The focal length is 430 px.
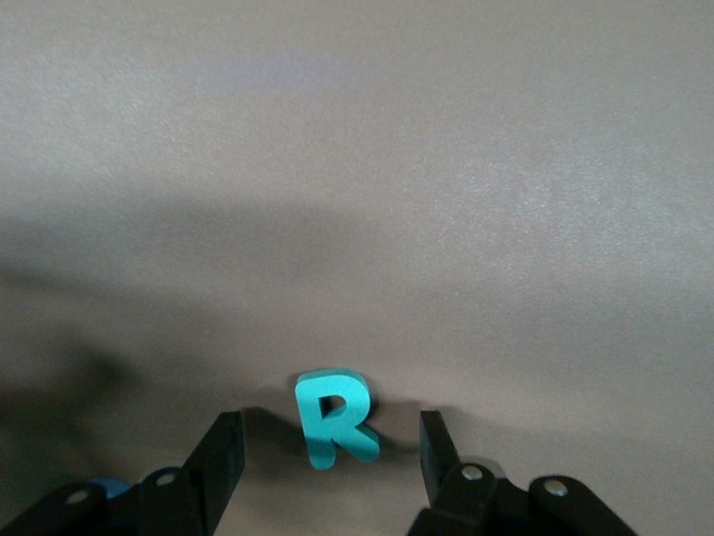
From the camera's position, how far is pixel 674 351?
0.512ft

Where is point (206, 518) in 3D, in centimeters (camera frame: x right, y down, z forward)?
(-4.2, 6.9, 11.8)

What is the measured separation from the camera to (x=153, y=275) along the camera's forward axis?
154 millimetres

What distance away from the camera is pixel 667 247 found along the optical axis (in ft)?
0.499

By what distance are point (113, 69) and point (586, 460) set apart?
0.221 m

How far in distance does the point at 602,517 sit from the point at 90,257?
171 mm

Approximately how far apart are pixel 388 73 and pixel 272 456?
0.144m

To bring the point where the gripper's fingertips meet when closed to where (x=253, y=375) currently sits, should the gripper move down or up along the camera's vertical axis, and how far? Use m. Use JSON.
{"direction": "up", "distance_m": 0.021}

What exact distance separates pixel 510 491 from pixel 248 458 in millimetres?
96

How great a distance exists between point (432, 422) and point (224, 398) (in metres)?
0.076

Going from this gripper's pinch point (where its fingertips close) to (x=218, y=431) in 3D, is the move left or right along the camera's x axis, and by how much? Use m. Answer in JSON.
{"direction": "left", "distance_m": 0.035}

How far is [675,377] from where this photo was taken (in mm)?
157

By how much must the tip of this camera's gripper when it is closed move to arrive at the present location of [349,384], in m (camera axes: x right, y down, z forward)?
(0.007, -0.019, -0.012)

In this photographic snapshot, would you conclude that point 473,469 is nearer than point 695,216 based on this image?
Yes

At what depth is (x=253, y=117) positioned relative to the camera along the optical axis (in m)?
0.148

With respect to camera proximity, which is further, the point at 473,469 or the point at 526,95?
the point at 526,95

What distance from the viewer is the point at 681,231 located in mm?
152

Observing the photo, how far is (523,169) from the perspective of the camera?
0.490ft

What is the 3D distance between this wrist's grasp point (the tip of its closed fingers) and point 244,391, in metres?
0.035

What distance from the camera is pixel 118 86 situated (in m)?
0.147

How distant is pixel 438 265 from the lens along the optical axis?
0.503 feet

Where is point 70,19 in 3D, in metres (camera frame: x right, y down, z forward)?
(-0.098, -0.085, 0.145)

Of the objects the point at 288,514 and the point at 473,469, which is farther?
the point at 288,514

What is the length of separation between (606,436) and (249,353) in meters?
0.136

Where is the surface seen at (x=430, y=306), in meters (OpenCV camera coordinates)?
(0.025, 0.013, 0.155)
